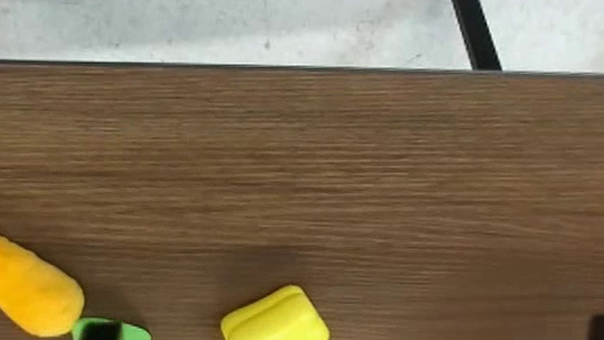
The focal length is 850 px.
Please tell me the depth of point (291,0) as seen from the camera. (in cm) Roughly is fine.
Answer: 118 centimetres
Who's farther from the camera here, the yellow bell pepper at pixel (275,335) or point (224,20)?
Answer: point (224,20)
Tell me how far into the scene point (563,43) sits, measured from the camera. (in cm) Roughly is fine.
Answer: 123 centimetres
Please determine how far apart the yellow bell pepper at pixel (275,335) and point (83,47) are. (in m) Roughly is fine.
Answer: 0.77 metres
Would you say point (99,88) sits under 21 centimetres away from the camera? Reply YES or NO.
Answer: NO
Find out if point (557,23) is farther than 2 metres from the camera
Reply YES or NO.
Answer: NO
